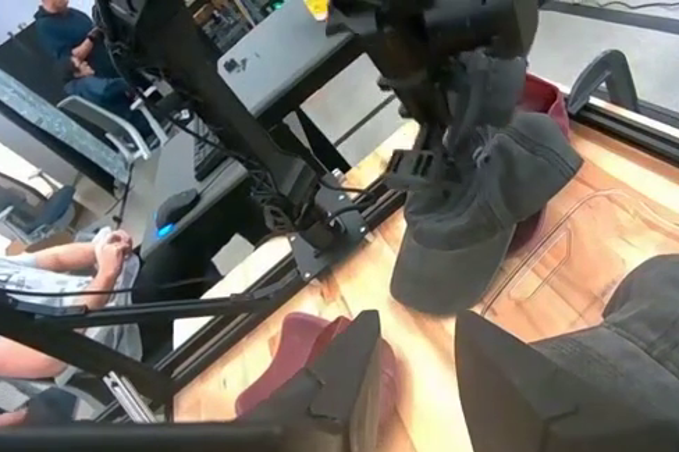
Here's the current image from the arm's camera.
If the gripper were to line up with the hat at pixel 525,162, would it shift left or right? right
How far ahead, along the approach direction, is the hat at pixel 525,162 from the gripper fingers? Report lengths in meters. 0.354 m
